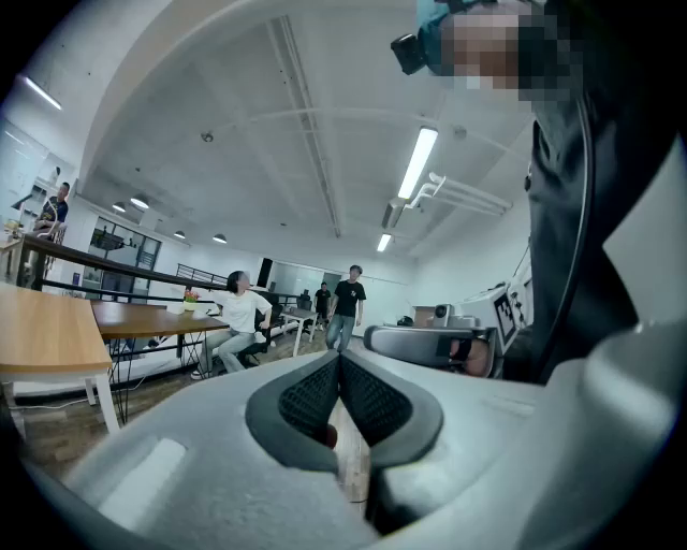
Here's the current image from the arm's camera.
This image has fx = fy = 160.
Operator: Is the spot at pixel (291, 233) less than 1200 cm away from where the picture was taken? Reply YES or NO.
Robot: YES
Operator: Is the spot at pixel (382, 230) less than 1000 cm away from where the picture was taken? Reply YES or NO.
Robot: YES
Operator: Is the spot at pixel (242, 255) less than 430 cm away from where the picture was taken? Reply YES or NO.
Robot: NO
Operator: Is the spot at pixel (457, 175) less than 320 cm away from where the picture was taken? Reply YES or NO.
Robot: YES
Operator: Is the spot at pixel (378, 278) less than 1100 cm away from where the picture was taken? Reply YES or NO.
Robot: YES
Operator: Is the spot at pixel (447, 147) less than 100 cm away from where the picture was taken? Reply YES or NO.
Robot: NO
